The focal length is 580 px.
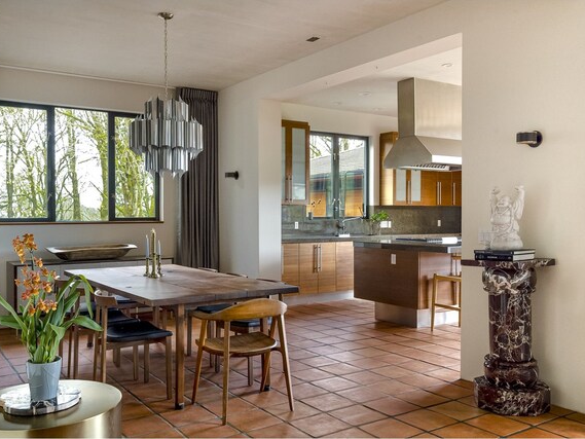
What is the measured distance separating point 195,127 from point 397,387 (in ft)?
8.12

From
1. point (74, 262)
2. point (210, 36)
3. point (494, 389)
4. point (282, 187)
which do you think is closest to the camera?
point (494, 389)

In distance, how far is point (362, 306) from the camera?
7387 mm

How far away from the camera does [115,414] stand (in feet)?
6.74

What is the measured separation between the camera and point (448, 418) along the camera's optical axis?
11.1 ft

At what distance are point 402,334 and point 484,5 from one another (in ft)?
10.2

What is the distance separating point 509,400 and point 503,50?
226cm

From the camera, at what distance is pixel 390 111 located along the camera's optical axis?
27.9ft

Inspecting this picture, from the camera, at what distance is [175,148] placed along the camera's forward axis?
14.7 ft

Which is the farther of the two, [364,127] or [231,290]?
[364,127]

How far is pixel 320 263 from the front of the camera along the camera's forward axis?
24.7 ft

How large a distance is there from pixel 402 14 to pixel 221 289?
2.63 metres

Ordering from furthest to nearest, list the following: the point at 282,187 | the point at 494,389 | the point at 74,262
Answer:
the point at 282,187 > the point at 74,262 > the point at 494,389

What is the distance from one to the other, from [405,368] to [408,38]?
2.62m

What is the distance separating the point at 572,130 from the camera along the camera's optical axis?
11.6ft

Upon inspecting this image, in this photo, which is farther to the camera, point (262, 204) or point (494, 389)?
point (262, 204)

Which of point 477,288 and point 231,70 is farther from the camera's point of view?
point 231,70

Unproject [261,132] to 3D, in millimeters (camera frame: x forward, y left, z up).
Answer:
(6724, 361, 1019)

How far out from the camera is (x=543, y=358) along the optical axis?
3698mm

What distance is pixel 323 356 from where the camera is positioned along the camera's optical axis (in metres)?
4.87

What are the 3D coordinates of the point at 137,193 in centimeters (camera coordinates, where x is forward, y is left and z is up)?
(702, 190, 31)

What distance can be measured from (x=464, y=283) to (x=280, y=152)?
327 centimetres

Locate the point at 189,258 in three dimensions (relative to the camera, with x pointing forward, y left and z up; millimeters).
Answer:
(7081, 1267, -481)
